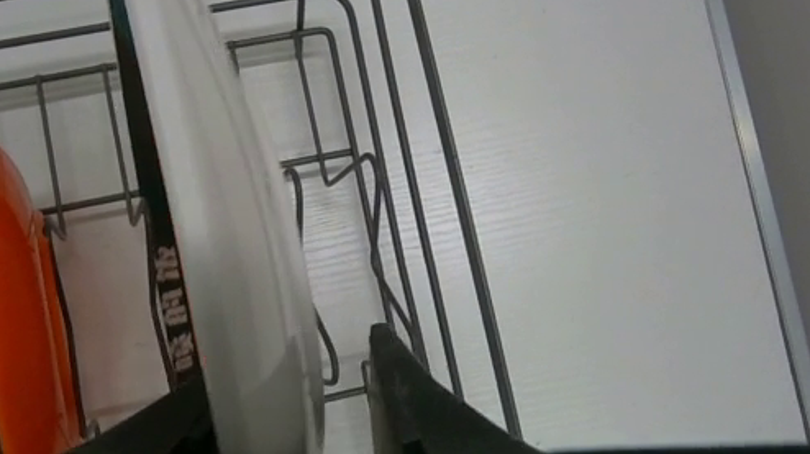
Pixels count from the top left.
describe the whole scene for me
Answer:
A grey wire rack stands on a pale surface, with a white item held upright in it and something orange at the left edge. A dark strip with light lettering runs beside the white item. Dark gripper parts show at the bottom, and the right side of the surface is mostly empty.
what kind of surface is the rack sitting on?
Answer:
It's on a pale, whitish surface with a faint wood-grain look.
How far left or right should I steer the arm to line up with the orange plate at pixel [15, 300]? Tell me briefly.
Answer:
Just about 83 millimeters to the left.
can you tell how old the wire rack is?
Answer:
No, the photo doesn't show how old the rack is.
